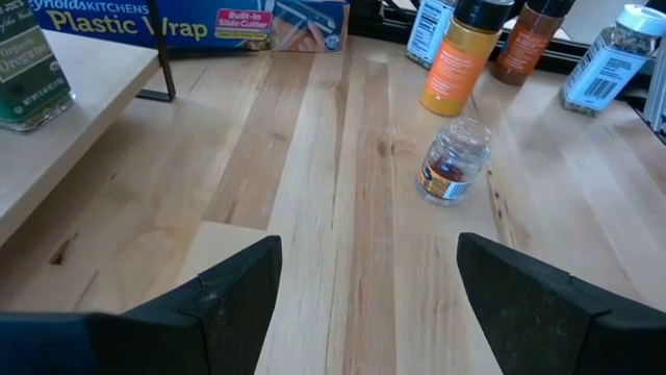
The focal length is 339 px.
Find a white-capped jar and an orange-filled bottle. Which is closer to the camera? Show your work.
White-capped jar: at (610, 63), depth: about 34.7 cm
Orange-filled bottle: at (465, 63), depth: about 30.9 cm
Comparison: 30.9 < 34.7
Answer: orange-filled bottle
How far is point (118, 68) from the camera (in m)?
0.250
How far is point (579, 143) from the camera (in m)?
0.353
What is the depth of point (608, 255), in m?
0.257
